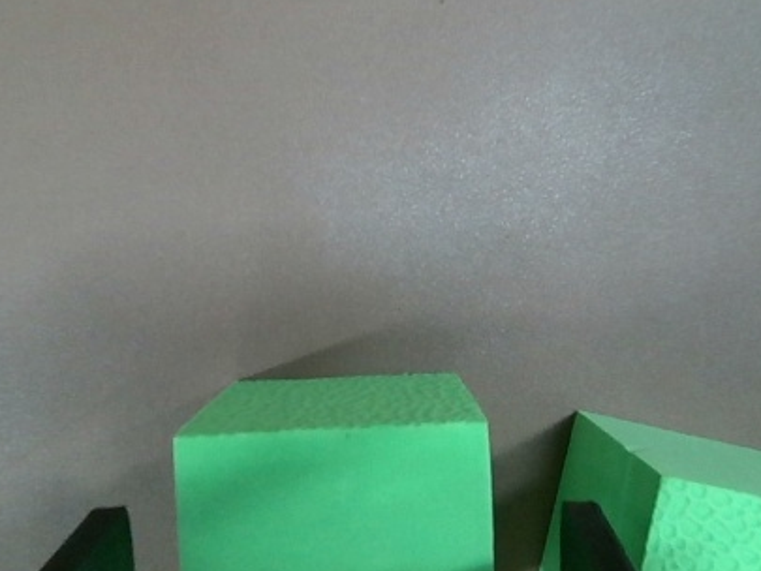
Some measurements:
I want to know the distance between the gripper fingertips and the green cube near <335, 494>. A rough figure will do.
Roughly 3 cm
